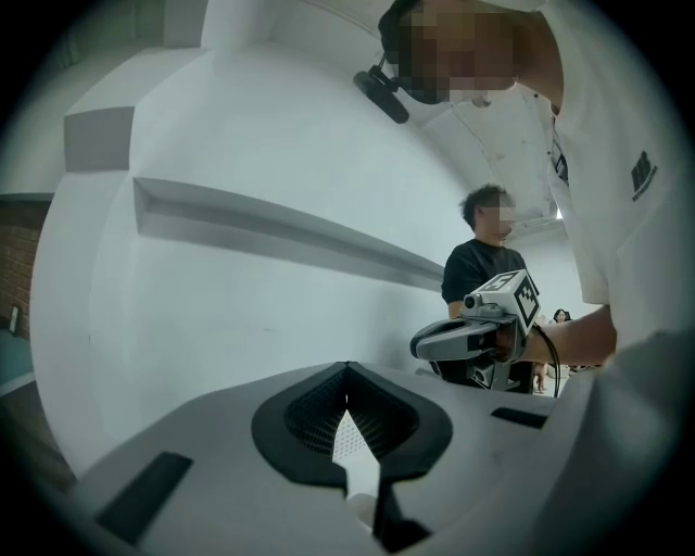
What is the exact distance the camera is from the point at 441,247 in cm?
104.6

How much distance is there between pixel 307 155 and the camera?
1.894 ft

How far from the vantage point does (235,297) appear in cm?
54.3

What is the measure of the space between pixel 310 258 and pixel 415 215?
675 mm

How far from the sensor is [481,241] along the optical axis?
0.69 meters

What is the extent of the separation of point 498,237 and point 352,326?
0.87 m

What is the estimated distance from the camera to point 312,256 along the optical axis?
0.71m

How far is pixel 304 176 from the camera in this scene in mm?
563

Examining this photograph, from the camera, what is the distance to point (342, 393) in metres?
0.10

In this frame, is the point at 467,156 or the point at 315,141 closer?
the point at 315,141

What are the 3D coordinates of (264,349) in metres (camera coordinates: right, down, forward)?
(-0.341, 0.283, 0.584)

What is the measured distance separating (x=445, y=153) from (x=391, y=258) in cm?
186.0

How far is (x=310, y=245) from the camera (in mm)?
707

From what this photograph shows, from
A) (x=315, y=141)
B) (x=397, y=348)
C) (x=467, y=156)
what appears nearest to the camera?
(x=315, y=141)

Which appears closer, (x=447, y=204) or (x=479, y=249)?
(x=479, y=249)

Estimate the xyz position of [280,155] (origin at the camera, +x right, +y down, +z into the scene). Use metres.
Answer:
(-0.265, -0.473, 0.516)

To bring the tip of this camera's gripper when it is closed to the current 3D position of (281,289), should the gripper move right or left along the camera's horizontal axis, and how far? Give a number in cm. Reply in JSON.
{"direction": "left", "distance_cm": 28.4}

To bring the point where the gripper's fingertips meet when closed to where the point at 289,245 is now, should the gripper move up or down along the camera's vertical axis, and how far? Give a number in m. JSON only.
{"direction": "up", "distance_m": 0.191}

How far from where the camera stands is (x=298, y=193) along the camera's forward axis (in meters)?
0.54

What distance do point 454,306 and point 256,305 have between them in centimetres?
79.9

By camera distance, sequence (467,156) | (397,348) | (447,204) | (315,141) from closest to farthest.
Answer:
(315,141), (397,348), (447,204), (467,156)

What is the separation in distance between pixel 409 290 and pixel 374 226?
53.3 cm

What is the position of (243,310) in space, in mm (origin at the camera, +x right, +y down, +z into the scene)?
(-403, 120, 556)

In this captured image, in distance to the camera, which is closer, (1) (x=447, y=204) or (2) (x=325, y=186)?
(2) (x=325, y=186)

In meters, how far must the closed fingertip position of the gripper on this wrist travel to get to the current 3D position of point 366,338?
0.79

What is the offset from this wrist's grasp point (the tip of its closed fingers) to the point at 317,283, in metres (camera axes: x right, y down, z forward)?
(-0.150, -0.029, 0.609)

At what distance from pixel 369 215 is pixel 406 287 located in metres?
0.54
